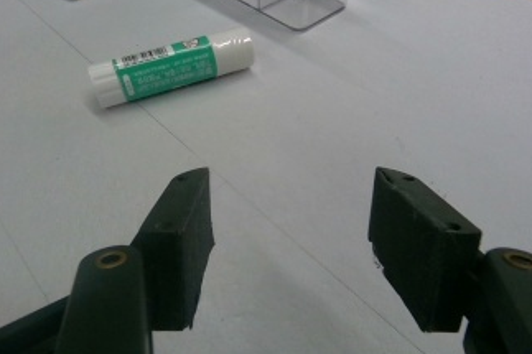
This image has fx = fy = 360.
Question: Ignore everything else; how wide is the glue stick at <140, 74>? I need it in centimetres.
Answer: 2.3cm

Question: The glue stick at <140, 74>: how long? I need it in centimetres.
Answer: 9.5cm

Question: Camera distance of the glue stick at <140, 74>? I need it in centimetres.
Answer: 20.2cm

